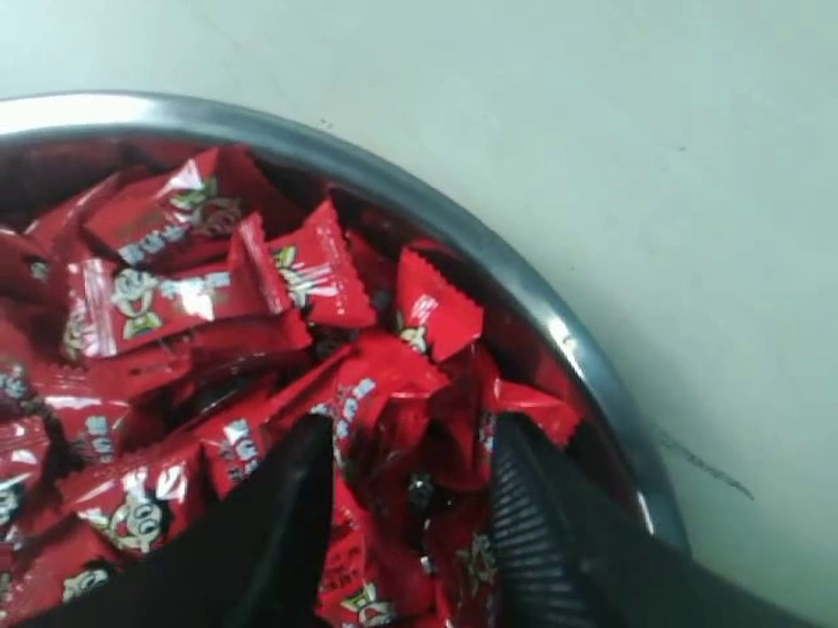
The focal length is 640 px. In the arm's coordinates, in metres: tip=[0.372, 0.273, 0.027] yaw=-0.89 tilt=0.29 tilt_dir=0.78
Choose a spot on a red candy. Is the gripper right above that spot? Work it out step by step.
Red candy: pixel (437, 319)
Spot straight below the gripper: (415, 442)
Gap right in the picture ~ 0.004 m
Gap up in the picture ~ 0.024 m
Picture right, in the arm's axes = (cos(yaw), sin(yaw)) = (cos(-0.89), sin(-0.89)) = (0.629, -0.777)
Picture up, in the arm's axes = (-sin(yaw), cos(yaw)) = (0.777, 0.629)
Move = gap right * picture right + gap up * picture up = 0.004 * (0.629, -0.777) + 0.024 * (0.777, 0.629) = (0.021, 0.012) m
New position = tip + move = (0.372, 0.273) + (0.021, 0.012) = (0.393, 0.285) m
Length of the move = sqrt(0.021**2 + 0.012**2) = 0.024 m
Lined up (within 0.02 m)? 0.024 >= 0.02, so no
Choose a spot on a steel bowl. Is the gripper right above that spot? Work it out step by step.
Steel bowl: pixel (66, 140)
Spot straight below the gripper: (415, 442)
Gap right in the picture ~ -0.069 m
Gap up in the picture ~ 0.059 m
Picture right, in the arm's axes = (cos(yaw), sin(yaw)) = (cos(-0.89), sin(-0.89)) = (0.629, -0.777)
Picture up, in the arm's axes = (-sin(yaw), cos(yaw)) = (0.777, 0.629)
Move = gap right * picture right + gap up * picture up = -0.069 * (0.629, -0.777) + 0.059 * (0.777, 0.629) = (0.002, 0.091) m
New position = tip + move = (0.372, 0.273) + (0.002, 0.091) = (0.374, 0.364) m
Length of the move = sqrt(0.002**2 + 0.091**2) = 0.091 m
Lined up (within 0.02 m)? 0.091 >= 0.02, so no
